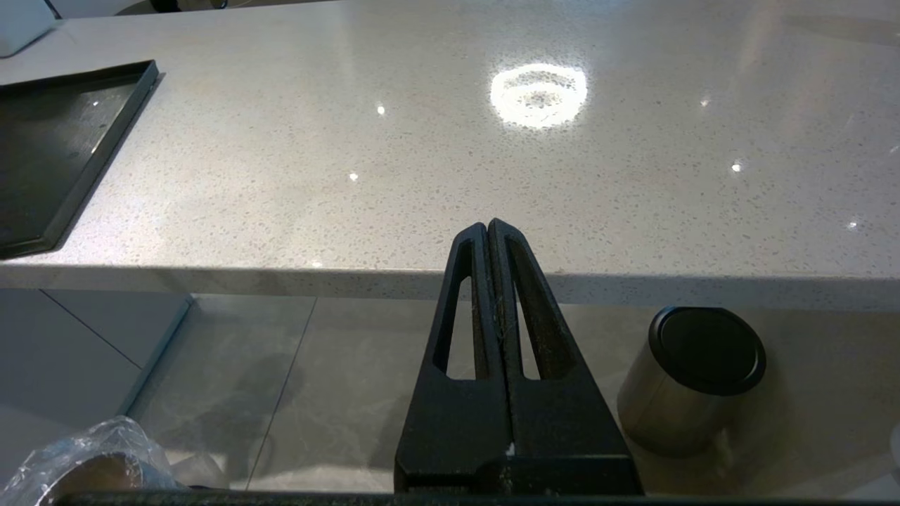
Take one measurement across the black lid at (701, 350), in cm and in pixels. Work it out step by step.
Actual size ≈ 19.9 cm
Edges: (650, 348), (764, 353)
Apparent size = √((764 - 650)² + (353 - 348)²) = 114 px
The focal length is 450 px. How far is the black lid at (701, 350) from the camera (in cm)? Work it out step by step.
Depth = focal length × actual size / apparent size = 450 × 19.9 / 114 = 78.6 cm
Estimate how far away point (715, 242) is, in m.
0.330
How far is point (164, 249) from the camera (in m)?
0.384
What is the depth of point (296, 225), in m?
0.388
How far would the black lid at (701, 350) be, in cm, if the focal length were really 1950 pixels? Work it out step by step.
Depth = focal length × actual size / apparent size = 1950 × 19.9 / 114 = 340.4 cm
